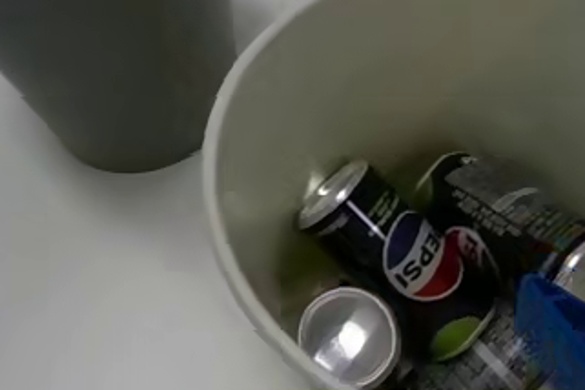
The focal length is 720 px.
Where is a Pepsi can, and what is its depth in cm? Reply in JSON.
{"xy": [392, 243], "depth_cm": 37.5}
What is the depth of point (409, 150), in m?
0.426
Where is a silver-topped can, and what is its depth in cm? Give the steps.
Position in the image: (347, 334)
Edge pixels: (317, 299), (391, 374)
Size in pixels = sqrt((391 - 317)^2 + (374 - 299)^2) = 105 px
True size: about 5.0 cm
Depth = focal length * true size / size in pixels = 720 * 5.0 / 105 = 34.3 cm
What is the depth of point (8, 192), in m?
0.550
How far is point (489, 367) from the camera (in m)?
0.373
